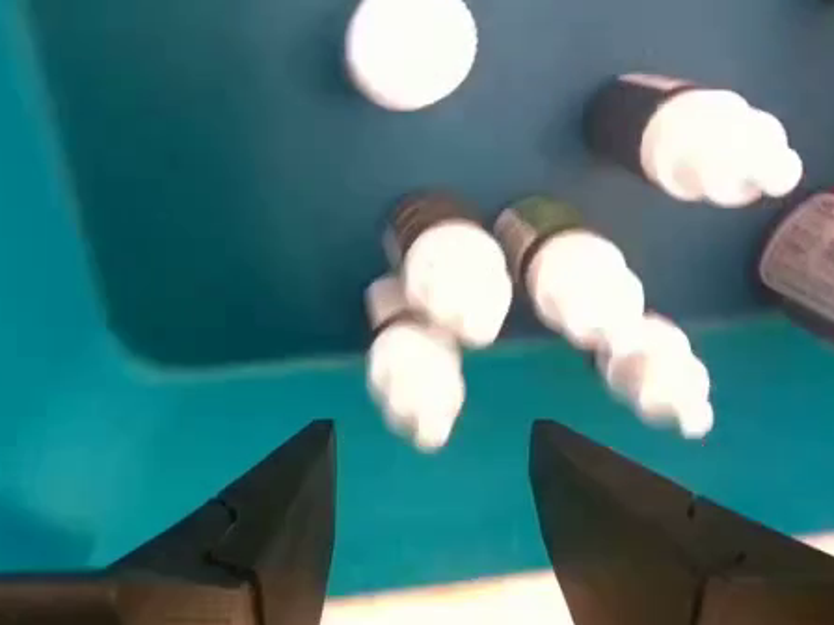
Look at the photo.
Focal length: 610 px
Q: what in-plane offset gets the end effector aligned with the white cap at [408, 36] in the wrist cam view
Use m.
A: left: 0.006 / up: 0.066
